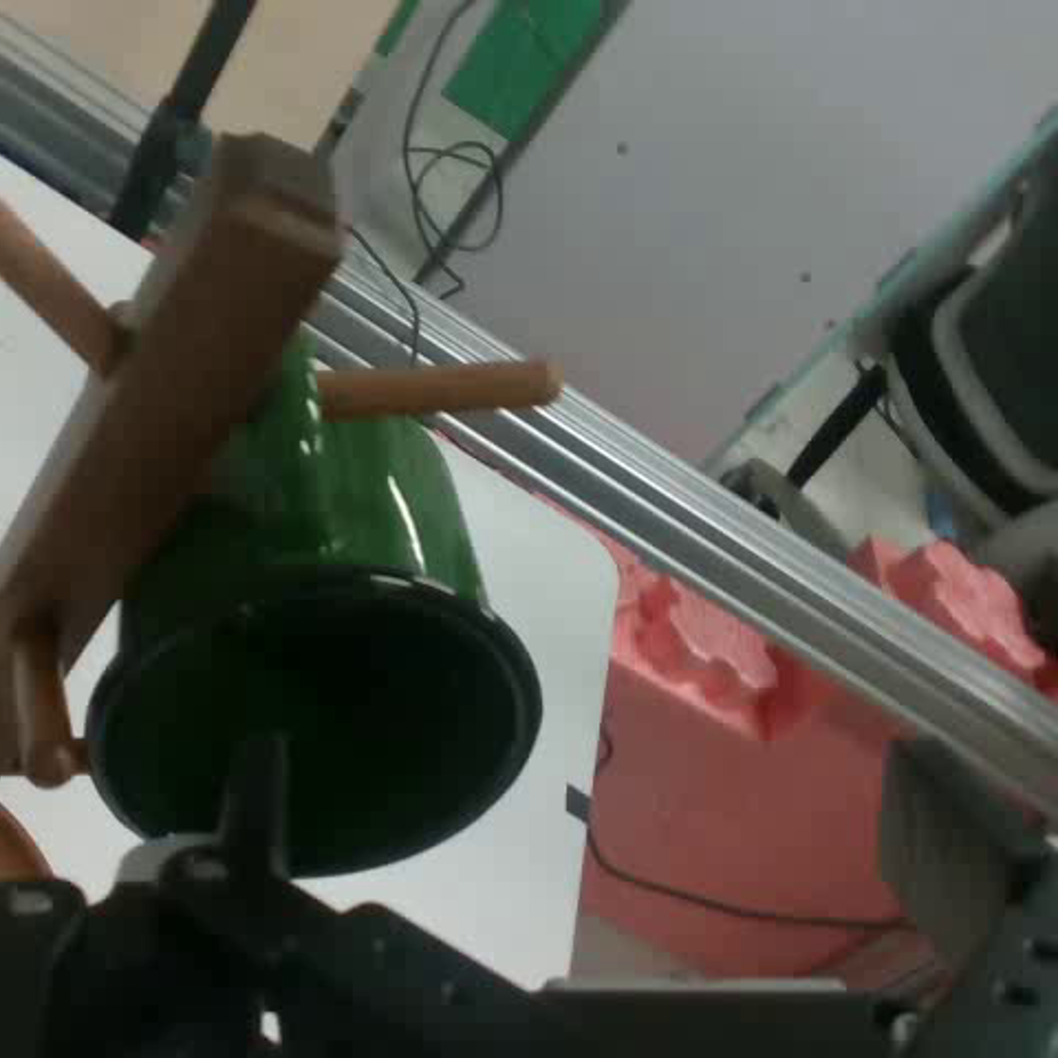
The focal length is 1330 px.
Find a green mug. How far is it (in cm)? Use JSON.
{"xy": [389, 684], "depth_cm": 31.1}
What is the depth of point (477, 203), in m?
1.19
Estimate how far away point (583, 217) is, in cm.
107.5
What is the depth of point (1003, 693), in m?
1.05
